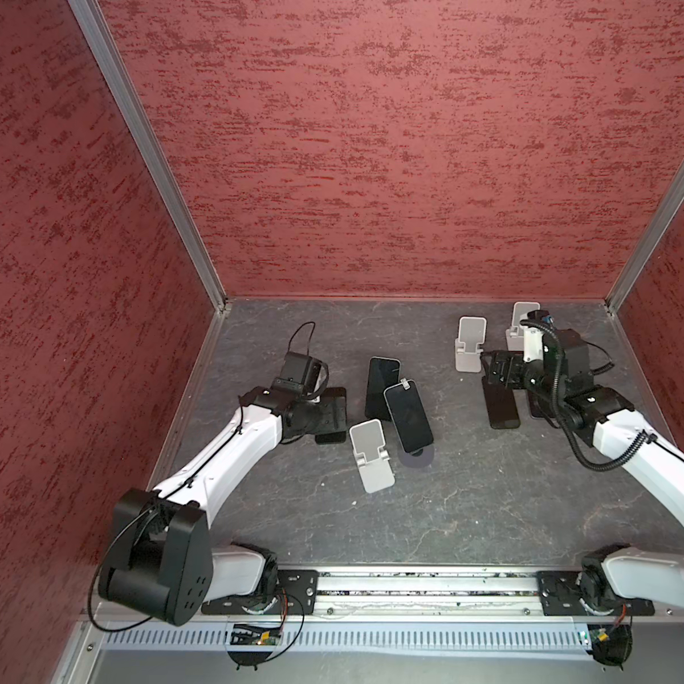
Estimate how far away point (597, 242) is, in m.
1.10
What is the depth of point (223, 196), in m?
1.00
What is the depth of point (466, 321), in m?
1.04
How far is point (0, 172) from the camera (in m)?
0.58
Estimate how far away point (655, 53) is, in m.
0.77
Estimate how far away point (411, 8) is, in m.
0.71
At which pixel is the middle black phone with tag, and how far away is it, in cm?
(501, 404), 101.4 cm
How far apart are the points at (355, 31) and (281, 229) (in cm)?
48.4
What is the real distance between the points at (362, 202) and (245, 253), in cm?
36.9
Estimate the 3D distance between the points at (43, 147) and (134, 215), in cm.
22.9
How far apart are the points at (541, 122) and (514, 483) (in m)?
0.77
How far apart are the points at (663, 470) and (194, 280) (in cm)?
113.5
